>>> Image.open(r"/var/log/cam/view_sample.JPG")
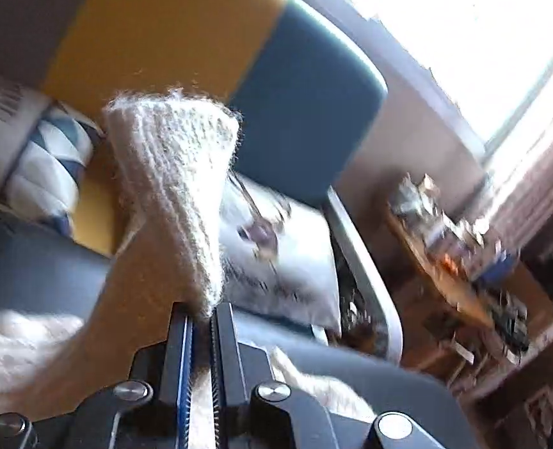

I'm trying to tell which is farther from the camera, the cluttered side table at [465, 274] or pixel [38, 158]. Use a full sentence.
Of the pair the cluttered side table at [465, 274] and pixel [38, 158], the one farther out is the cluttered side table at [465, 274].

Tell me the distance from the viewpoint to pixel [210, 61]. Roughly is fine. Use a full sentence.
Pixel [210, 61] sits 0.75 m from the camera.

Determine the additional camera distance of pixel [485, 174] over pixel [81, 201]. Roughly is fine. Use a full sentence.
Pixel [485, 174] is more remote from the camera than pixel [81, 201] by 0.93 m.

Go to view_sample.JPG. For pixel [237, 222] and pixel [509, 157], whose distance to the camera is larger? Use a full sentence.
Comparing pixel [237, 222] with pixel [509, 157], the object at greater depth is pixel [509, 157].

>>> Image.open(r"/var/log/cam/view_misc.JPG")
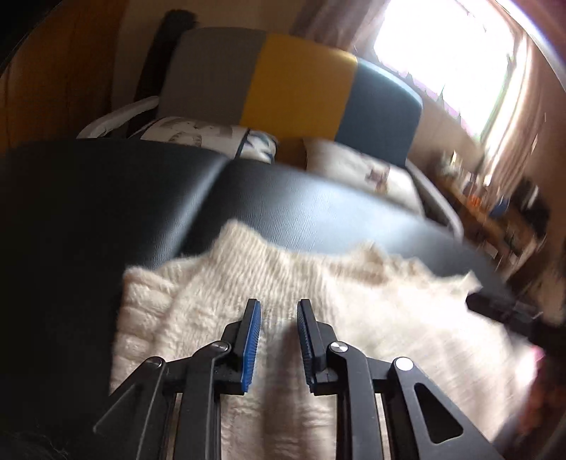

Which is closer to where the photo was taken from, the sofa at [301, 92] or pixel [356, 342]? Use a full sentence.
The nearer to the camera, of the sofa at [301, 92] and pixel [356, 342], is pixel [356, 342].

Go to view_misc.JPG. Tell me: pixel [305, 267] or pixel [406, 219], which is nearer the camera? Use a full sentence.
Of pixel [305, 267] and pixel [406, 219], the lower depth value goes to pixel [305, 267].

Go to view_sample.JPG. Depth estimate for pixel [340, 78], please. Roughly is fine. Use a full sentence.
The range from the camera to pixel [340, 78] is 0.89 m.

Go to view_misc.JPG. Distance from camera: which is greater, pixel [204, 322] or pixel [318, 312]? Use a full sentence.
Of pixel [204, 322] and pixel [318, 312], the one with the larger depth is pixel [318, 312].

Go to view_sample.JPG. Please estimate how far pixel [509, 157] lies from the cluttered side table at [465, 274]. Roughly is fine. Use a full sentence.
Between pixel [509, 157] and the cluttered side table at [465, 274], the distance is 0.54 m.

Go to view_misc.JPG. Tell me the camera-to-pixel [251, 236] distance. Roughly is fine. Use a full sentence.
The camera is separated from pixel [251, 236] by 0.15 m.

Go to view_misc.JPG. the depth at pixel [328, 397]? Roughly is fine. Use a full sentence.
Pixel [328, 397] has a depth from the camera of 0.09 m.

